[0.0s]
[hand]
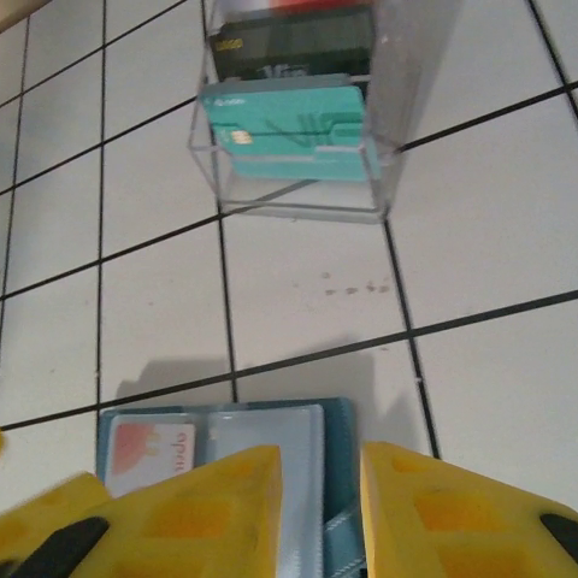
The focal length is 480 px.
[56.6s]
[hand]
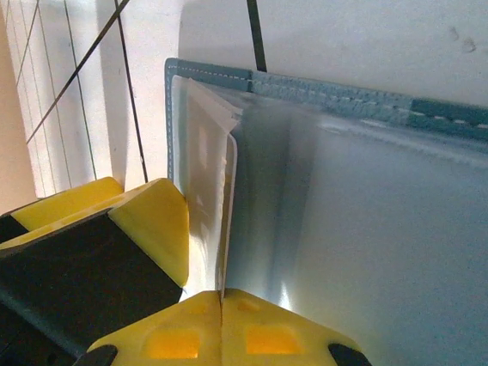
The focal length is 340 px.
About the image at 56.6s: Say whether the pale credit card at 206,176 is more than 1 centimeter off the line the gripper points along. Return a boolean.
True
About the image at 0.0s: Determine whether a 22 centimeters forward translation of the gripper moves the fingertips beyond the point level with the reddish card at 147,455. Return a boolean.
True
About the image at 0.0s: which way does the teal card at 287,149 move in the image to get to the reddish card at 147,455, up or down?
down
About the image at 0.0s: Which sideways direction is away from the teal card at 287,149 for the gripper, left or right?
right
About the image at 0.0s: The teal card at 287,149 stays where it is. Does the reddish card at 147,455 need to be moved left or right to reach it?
right
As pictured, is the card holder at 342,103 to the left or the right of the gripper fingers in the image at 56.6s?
right
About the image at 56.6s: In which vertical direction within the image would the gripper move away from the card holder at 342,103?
down
